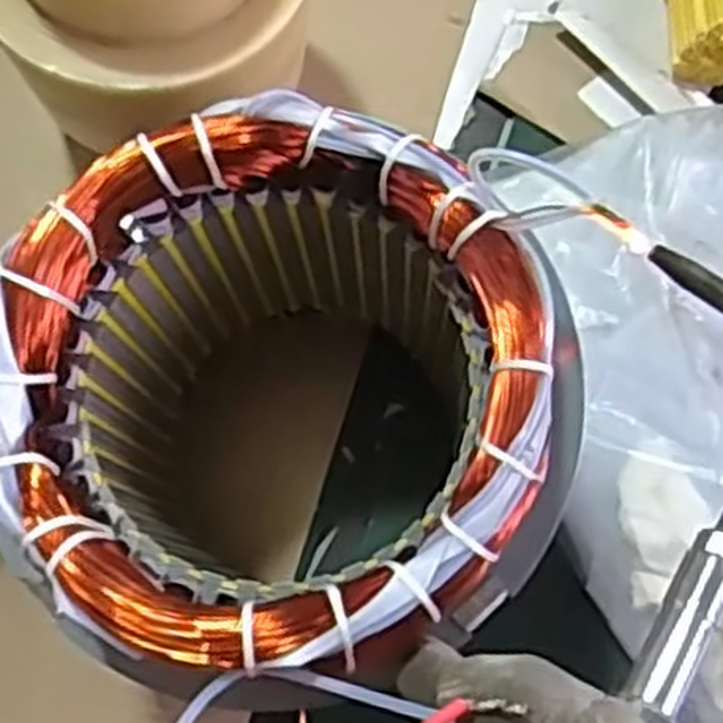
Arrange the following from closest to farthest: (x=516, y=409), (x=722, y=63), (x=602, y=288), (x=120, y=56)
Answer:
(x=516, y=409) → (x=120, y=56) → (x=602, y=288) → (x=722, y=63)

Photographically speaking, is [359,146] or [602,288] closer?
[359,146]

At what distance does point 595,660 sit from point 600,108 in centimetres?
21.7

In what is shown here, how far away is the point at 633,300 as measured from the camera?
383 mm

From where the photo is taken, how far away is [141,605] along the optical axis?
0.822 ft

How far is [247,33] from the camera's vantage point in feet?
1.141

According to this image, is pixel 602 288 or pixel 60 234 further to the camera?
pixel 602 288

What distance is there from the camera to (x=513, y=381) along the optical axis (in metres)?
0.247

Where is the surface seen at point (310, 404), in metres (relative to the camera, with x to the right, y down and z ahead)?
(-0.019, 0.016, 0.411)

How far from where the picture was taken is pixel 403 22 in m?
0.454

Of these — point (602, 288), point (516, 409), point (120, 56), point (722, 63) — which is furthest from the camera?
point (722, 63)

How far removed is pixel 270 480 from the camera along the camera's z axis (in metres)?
0.406

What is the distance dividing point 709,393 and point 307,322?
5.89 inches

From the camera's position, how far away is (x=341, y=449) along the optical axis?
16.23 inches

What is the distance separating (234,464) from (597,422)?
0.134m

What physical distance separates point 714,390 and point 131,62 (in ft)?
0.745

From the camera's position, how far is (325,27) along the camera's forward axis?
455 millimetres

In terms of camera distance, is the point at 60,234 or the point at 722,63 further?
the point at 722,63

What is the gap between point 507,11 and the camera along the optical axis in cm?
45.0

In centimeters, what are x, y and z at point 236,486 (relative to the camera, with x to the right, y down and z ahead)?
(-4.6, 4.6, 40.3)

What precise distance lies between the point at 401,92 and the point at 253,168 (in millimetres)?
182

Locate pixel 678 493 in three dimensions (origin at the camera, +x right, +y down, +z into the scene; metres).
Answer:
(0.111, 0.046, 0.373)

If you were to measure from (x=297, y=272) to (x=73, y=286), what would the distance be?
0.137 meters
